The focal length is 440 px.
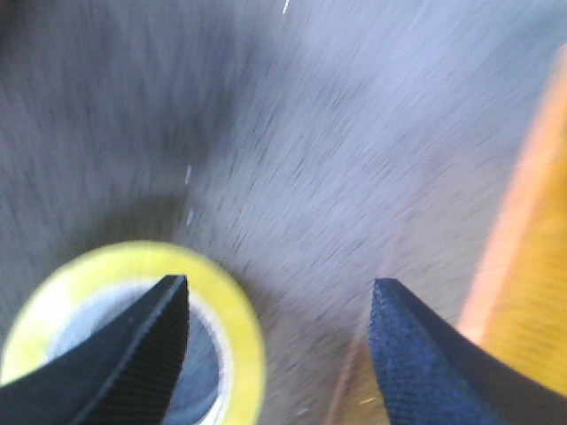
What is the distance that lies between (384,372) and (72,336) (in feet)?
0.429

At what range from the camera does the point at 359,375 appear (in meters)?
0.215

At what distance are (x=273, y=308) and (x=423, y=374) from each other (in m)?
0.144

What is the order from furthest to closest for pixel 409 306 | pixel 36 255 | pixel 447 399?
pixel 36 255 → pixel 409 306 → pixel 447 399

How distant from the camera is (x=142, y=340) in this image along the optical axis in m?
0.082

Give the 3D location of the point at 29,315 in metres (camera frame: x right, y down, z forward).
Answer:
(-0.097, 0.044, 0.171)

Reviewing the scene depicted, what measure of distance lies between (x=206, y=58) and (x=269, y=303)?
126 mm

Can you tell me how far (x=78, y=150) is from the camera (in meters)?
0.211

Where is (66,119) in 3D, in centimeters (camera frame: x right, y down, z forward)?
(-10.2, -4.0, 21.0)

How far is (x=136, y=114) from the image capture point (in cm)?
21.4

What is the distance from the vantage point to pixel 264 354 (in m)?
0.213

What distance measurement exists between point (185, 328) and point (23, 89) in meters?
0.164

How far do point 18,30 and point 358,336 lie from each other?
0.218 metres

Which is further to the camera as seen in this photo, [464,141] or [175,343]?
[464,141]

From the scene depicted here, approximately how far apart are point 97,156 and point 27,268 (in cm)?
6.2

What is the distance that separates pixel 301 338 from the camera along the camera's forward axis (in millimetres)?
216

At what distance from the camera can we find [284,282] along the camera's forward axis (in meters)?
0.218

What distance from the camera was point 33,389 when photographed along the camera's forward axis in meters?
0.066

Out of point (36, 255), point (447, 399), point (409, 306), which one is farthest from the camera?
point (36, 255)

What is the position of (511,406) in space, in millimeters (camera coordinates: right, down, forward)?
(31, 27, 59)

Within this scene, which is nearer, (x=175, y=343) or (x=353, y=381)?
(x=175, y=343)

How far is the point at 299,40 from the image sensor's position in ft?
0.738

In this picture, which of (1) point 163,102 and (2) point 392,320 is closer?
(2) point 392,320
